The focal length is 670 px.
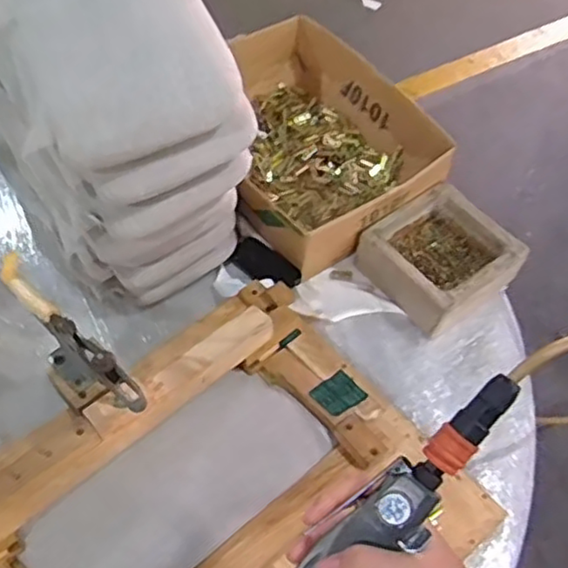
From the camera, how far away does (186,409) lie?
77.1 centimetres

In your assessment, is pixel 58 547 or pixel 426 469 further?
pixel 58 547

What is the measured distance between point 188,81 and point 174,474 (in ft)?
1.38

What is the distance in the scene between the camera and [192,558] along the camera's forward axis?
27.32 inches

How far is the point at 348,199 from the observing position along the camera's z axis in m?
1.05

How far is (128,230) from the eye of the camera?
28.23 inches

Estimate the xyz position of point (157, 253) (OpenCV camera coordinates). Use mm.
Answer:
(-159, -38, 829)

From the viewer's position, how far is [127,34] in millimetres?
693

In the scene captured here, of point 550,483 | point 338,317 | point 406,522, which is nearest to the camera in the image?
point 406,522

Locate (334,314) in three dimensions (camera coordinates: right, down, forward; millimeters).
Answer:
(69, 44, 939)

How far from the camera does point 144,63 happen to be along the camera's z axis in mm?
659

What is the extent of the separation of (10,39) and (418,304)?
0.60 meters

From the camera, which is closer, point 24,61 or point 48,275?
point 24,61

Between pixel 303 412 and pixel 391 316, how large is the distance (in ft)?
0.72

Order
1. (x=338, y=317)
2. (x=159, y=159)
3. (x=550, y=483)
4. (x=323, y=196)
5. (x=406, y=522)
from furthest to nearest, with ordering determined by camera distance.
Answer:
(x=550, y=483)
(x=323, y=196)
(x=338, y=317)
(x=159, y=159)
(x=406, y=522)

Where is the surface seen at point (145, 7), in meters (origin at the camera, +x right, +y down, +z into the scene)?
(-0.152, -0.301, 0.729)

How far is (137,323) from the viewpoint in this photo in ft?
3.02

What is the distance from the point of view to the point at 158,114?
2.086ft

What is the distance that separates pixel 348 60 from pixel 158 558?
2.679 feet

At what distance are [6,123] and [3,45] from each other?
10.6 cm

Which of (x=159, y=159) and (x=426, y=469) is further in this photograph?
(x=159, y=159)

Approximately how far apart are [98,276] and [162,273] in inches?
3.32

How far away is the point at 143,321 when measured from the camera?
920 mm
